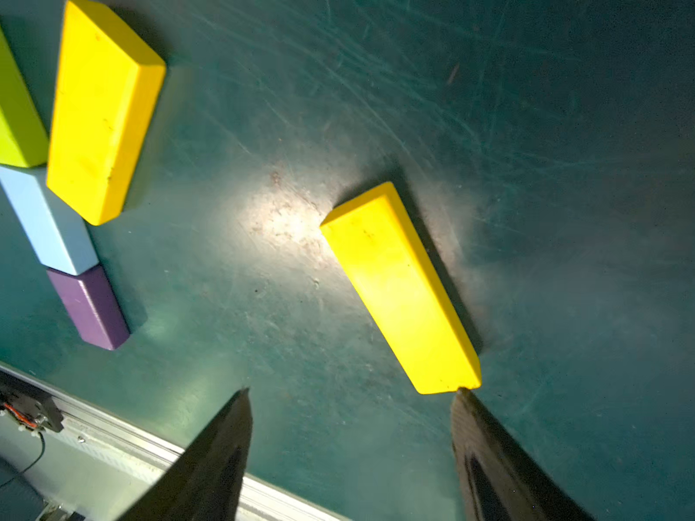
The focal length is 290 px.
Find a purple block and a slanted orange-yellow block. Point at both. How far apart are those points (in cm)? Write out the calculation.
Purple block: pixel (85, 291), depth ~ 17.9 cm
Slanted orange-yellow block: pixel (111, 71), depth ~ 10.6 cm
Difference across the image ~ 11.2 cm
Depth difference = 17.9 - 10.6 = 7.3 cm
Distance = sqrt(difference across the image**2 + depth difference**2) = sqrt(11.2**2 + 7.3**2) = 13.4 cm
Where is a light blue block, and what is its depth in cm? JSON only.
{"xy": [51, 221], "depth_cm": 15.6}
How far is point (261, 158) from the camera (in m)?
0.119
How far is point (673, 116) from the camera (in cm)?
7.8
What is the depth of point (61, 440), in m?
0.388
